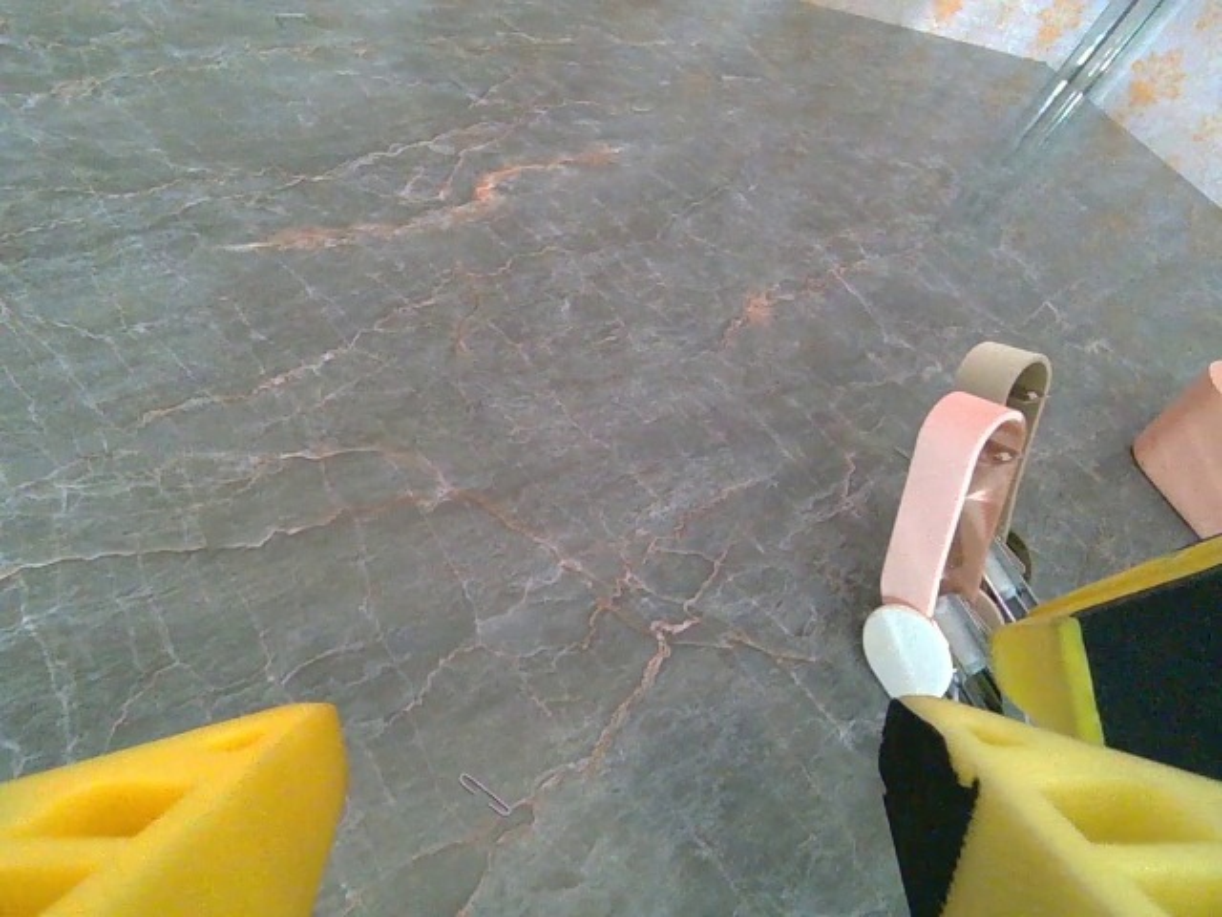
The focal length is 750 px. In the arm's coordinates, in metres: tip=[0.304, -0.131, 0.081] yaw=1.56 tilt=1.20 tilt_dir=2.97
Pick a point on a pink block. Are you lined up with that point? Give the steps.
Pink block: pixel (1188, 449)
Spot straight below the gripper: (483, 868)
Offset right in the picture ≈ 0.262 m
Offset up in the picture ≈ 0.162 m
Picture right, in the arm's axes = (cos(yaw), sin(yaw)) = (cos(1.56), sin(1.56)) = (0.011, 1.000)
Picture up, in the arm's axes = (-sin(yaw), cos(yaw)) = (-1.000, 0.011)
Move = offset right * picture right + offset up * picture up = 0.262 * (0.011, 1.000) + 0.162 * (-1.000, 0.011) = (-0.159, 0.264) m
Goal = tip + move = (0.304, -0.131) + (-0.159, 0.264) = (0.145, 0.133) m
Distance to move = sqrt((-0.159)^2 + 0.264^2) = 0.308 m
Lined up (within 0.02 m)? 0.308 >= 0.02, so no
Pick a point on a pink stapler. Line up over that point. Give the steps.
Pink stapler: pixel (949, 501)
Spot straight below the gripper: (483, 868)
Offset right in the picture ≈ 0.092 m
Offset up in the picture ≈ 0.074 m
Picture right, in the arm's axes = (cos(yaw), sin(yaw)) = (cos(1.56), sin(1.56)) = (0.011, 1.000)
Picture up, in the arm's axes = (-sin(yaw), cos(yaw)) = (-1.000, 0.011)
Move = offset right * picture right + offset up * picture up = 0.092 * (0.011, 1.000) + 0.074 * (-1.000, 0.011) = (-0.073, 0.093) m
Goal = tip + move = (0.304, -0.131) + (-0.073, 0.093) = (0.231, -0.038) m
Distance to move = sqrt((-0.073)^2 + 0.093^2) = 0.118 m
Lined up already (within 0.02 m)? 0.118 >= 0.02, so no
